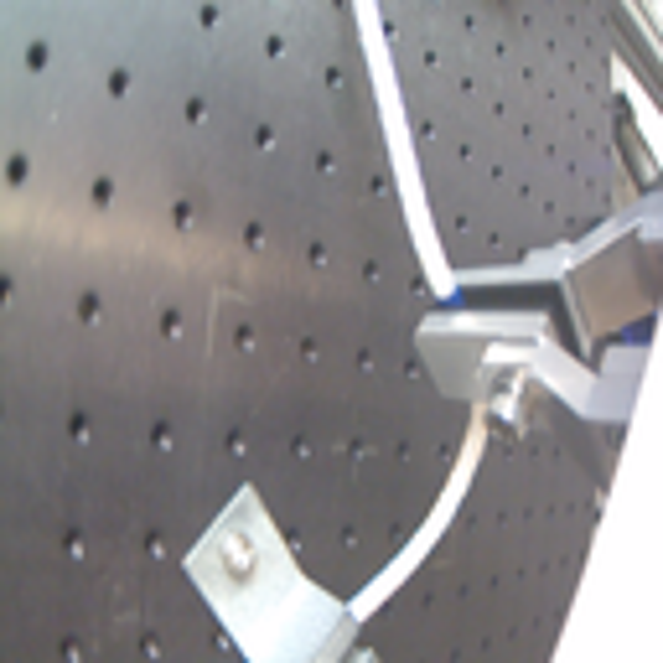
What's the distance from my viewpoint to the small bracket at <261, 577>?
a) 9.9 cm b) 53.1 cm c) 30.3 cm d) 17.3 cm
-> d) 17.3 cm
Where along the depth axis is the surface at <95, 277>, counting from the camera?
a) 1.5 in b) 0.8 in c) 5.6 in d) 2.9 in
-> c) 5.6 in
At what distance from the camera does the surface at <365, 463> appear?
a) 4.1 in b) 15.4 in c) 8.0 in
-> c) 8.0 in
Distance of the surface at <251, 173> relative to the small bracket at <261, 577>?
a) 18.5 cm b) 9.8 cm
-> b) 9.8 cm
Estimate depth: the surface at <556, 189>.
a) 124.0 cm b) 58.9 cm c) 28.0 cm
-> c) 28.0 cm
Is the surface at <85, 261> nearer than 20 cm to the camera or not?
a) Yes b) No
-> a) Yes
